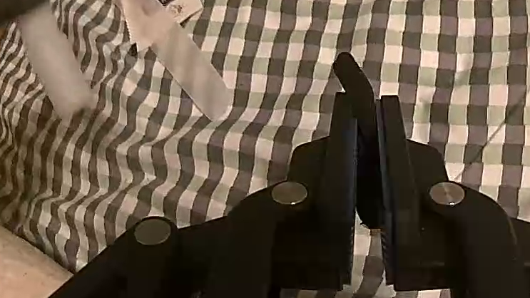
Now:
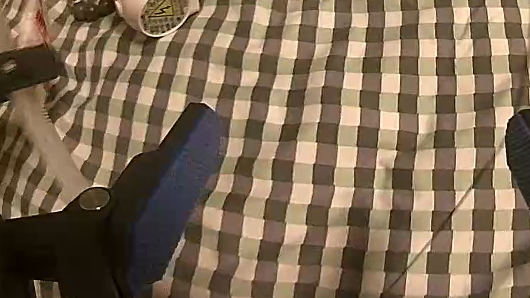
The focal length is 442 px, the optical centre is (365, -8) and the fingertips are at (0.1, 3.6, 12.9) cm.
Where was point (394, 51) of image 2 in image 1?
out of view
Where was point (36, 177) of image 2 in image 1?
[108, 124]
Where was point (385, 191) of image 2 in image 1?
[423, 124]
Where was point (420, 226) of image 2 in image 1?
[453, 158]
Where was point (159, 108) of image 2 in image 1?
[220, 53]
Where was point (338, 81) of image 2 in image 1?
[383, 23]
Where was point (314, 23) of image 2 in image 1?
out of view
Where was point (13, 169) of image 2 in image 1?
[88, 119]
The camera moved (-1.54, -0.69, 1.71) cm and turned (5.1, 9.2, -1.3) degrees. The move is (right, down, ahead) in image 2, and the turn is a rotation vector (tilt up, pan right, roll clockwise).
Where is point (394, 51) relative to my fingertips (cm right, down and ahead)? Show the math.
Match in image 1: out of view, so can't triangulate
Depth by eye ≈ 22.1 cm
Right of the camera = (x − centre x) × depth ÷ focal length = (394 − 365) × 22.1 ÷ 442 = 1.5 cm
Down from the camera = (y − centre y) × depth ÷ focal length = (51 − (-8)) × 22.1 ÷ 442 = 3.0 cm
From the fingertips = (right, down, depth) − fingertips = (1.5, 3.0, 22.1) − (0.1, 3.6, 12.9) = (1.4, -0.6, 9.2) cm
Is that point where the fingertips would close? no
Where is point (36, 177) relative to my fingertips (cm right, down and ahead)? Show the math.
Match in image 1: (108, 124)
Lens distortion: too large to triangulate
Depth by eye ≈ 18.1 cm
Right of the camera ≈ -18.7 cm
Down from the camera ≈ 10.5 cm
From the fingertips = (right, down, depth) − fingertips = (-18.7, 10.5, 18.1) − (0.1, 3.6, 12.9) = (-18.8, 6.9, 5.2) cm
Is that point where the fingertips would close? no
